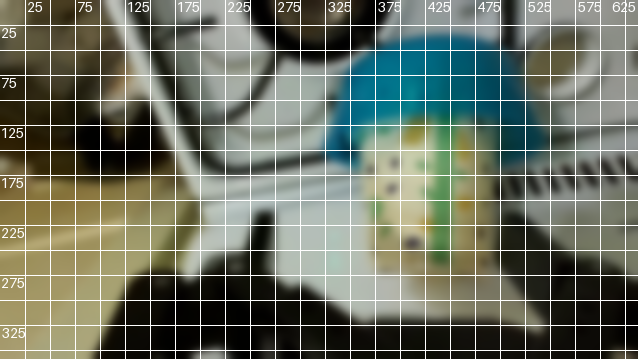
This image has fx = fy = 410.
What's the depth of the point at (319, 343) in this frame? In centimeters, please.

8.0 centimeters

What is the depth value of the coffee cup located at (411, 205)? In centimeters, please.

20.4 centimeters

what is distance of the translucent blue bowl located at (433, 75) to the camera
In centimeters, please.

20.7 centimeters

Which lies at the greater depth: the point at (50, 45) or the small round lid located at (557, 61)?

The point at (50, 45)

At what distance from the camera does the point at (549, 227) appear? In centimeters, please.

25.1 centimeters

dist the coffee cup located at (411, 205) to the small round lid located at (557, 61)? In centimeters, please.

14.9 centimeters

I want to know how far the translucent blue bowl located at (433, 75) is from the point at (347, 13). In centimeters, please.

8.8 centimeters

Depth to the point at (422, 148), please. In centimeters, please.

20.5 centimeters

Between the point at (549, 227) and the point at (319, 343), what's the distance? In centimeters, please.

22.0 centimeters

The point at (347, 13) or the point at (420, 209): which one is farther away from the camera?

The point at (347, 13)

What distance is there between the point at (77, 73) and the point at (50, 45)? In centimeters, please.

3.9 centimeters

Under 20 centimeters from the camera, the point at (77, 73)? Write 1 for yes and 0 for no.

0

